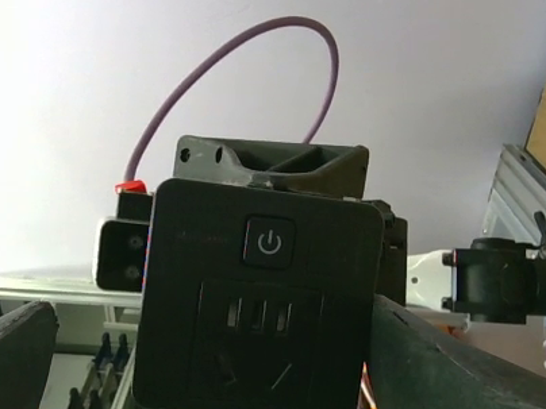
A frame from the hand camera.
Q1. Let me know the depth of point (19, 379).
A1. 11.6 cm

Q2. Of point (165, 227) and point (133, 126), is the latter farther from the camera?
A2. yes

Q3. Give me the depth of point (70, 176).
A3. 84.9 cm

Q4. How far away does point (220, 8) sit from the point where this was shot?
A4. 73.9 cm

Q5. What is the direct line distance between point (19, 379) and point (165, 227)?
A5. 4.9 cm

